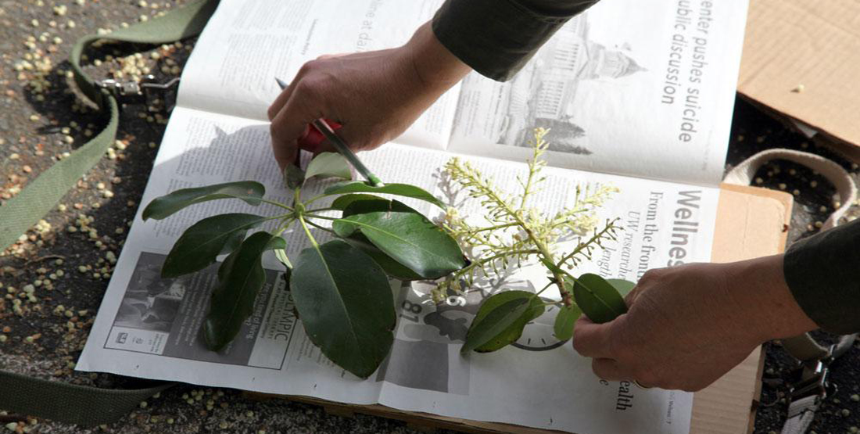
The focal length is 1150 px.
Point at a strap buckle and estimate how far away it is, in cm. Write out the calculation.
Location: (143, 92)
Edge pixels: (95, 84), (175, 95)
Apparent size = sqrt((175 - 95)^2 + (95 - 84)^2) = 81 px
Real size ≈ 6.6 cm
Distance = focal length * real size / apparent size = 1150 * 6.6 / 81 = 93.7 cm
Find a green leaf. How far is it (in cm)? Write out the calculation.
Location: (345, 305)
Edge pixels: (317, 246), (374, 371)
Apparent size = sqrt((374 - 317)^2 + (371 - 246)^2) = 137 px
Real size ≈ 8.9 cm
Distance = focal length * real size / apparent size = 1150 * 8.9 / 137 = 74.7 cm
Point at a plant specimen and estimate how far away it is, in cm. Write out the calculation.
Location: (394, 252)
Edge pixels: (166, 256), (631, 284)
Apparent size = sqrt((631 - 166)^2 + (284 - 256)^2) = 466 px
Real size ≈ 31.5 cm
Distance = focal length * real size / apparent size = 1150 * 31.5 / 466 = 77.7 cm
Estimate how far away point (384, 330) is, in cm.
75.3
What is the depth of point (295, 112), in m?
0.81
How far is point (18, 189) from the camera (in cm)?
90.5
